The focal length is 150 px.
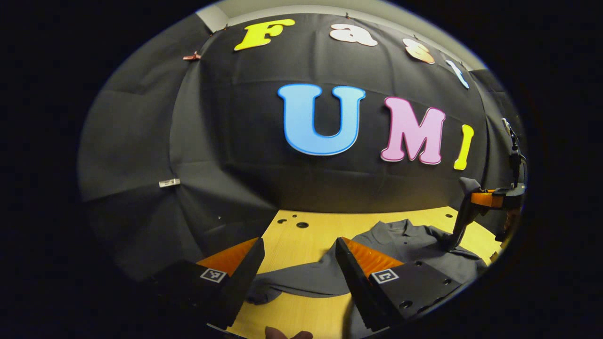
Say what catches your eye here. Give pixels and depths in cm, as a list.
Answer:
- grey garment [405, 242]: 41.3 cm

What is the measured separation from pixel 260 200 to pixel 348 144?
0.493 meters

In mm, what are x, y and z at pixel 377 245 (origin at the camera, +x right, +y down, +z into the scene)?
(271, 293, 431)

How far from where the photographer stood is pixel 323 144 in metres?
0.554

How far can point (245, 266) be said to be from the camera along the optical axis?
8.8 cm

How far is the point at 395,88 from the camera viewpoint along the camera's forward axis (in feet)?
1.459

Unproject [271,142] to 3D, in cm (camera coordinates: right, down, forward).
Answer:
(-11.6, -13.7, 57.3)

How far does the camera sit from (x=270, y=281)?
286 millimetres

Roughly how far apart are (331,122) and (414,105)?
0.403 metres

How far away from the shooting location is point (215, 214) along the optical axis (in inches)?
23.34

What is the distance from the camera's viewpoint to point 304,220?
64.4 centimetres

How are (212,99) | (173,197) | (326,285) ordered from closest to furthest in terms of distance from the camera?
(326,285), (173,197), (212,99)

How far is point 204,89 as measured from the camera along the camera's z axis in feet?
1.590

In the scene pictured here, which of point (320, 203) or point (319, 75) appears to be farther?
point (320, 203)

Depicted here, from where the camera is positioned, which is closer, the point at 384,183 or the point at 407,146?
the point at 407,146

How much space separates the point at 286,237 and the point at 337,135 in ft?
1.546

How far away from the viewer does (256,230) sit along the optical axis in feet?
2.322

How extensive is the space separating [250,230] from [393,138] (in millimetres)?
820
